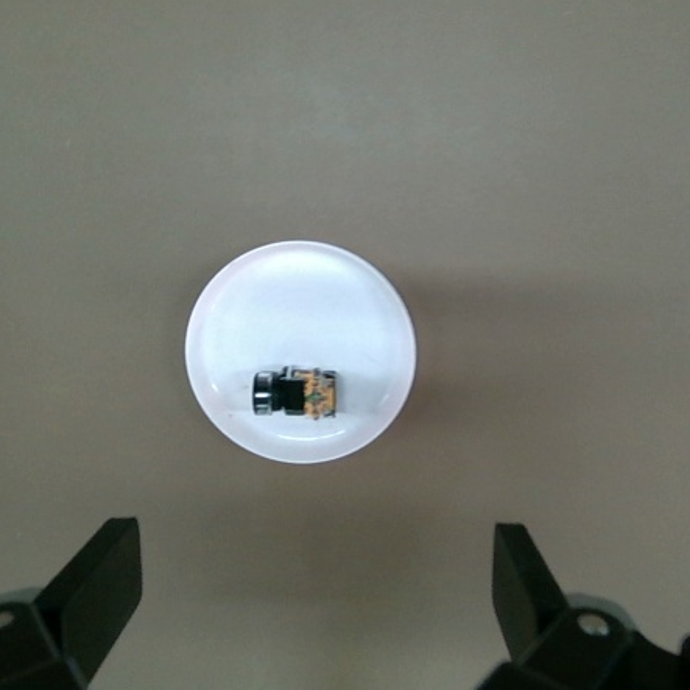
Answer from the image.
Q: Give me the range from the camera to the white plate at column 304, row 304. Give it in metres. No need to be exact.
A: Roughly 0.49 m
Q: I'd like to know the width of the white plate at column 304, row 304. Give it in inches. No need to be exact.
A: Roughly 7 in
